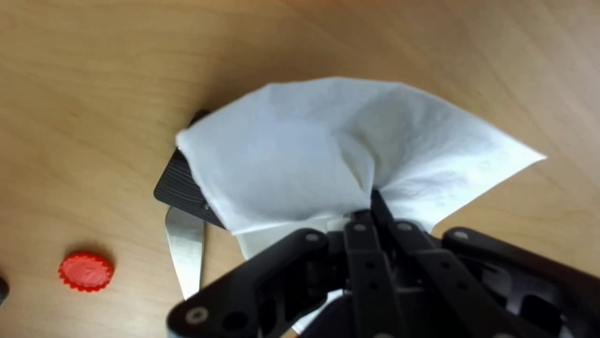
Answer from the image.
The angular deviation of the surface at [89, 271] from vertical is 89°.
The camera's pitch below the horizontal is 62°.
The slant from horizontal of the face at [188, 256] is 1°.
